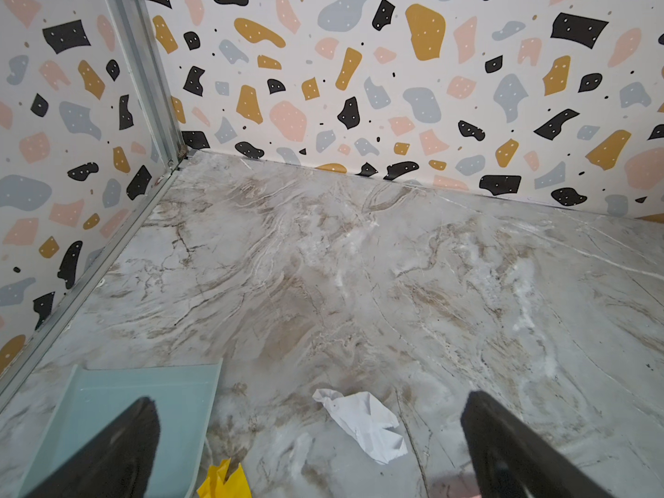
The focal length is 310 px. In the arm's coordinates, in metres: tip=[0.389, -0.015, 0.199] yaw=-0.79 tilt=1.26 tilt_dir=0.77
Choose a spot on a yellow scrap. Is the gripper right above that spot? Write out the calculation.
Yellow scrap: at (223, 481)
Spot straight below the gripper: below the picture
Offset right in the picture ≈ -0.053 m
Offset up in the picture ≈ 0.015 m
Picture right, in the arm's axes = (cos(yaw), sin(yaw)) = (cos(-0.79), sin(-0.79)) = (0.704, -0.710)
Picture up, in the arm's axes = (-sin(yaw), cos(yaw)) = (0.710, 0.704)
Move = offset right * picture right + offset up * picture up = -0.053 * (0.704, -0.710) + 0.015 * (0.710, 0.704) = (-0.027, 0.048) m
Target = tip + move = (0.389, -0.015) + (-0.027, 0.048) = (0.362, 0.033) m
Distance to move = sqrt((-0.027)^2 + 0.048^2) = 0.055 m
Lined up (within 0.02 m)? 0.055 >= 0.02, so no
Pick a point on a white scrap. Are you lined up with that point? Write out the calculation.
White scrap: at (362, 418)
Spot straight below the gripper: below the picture
Offset right in the picture ≈ 0.051 m
Offset up in the picture ≈ 0.053 m
Picture right, in the arm's axes = (cos(yaw), sin(yaw)) = (cos(-0.79), sin(-0.79)) = (0.704, -0.710)
Picture up, in the arm's axes = (-sin(yaw), cos(yaw)) = (0.710, 0.704)
Move = offset right * picture right + offset up * picture up = 0.051 * (0.704, -0.710) + 0.053 * (0.710, 0.704) = (0.074, 0.001) m
Target = tip + move = (0.389, -0.015) + (0.074, 0.001) = (0.463, -0.014) m
Distance to move = sqrt(0.074^2 + 0.001^2) = 0.074 m
Lined up (within 0.02 m)? 0.074 >= 0.02, so no
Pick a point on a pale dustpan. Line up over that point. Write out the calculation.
Pale dustpan: at (181, 408)
Spot straight below the gripper: below the picture
Offset right in the picture ≈ -0.100 m
Offset up in the picture ≈ 0.064 m
Picture right, in the arm's axes = (cos(yaw), sin(yaw)) = (cos(-0.79), sin(-0.79)) = (0.704, -0.710)
Picture up, in the arm's axes = (-sin(yaw), cos(yaw)) = (0.710, 0.704)
Move = offset right * picture right + offset up * picture up = -0.100 * (0.704, -0.710) + 0.064 * (0.710, 0.704) = (-0.025, 0.116) m
Target = tip + move = (0.389, -0.015) + (-0.025, 0.116) = (0.364, 0.101) m
Distance to move = sqrt((-0.025)^2 + 0.116^2) = 0.119 m
Lined up to begin with (within 0.02 m)? 0.119 >= 0.02, so no
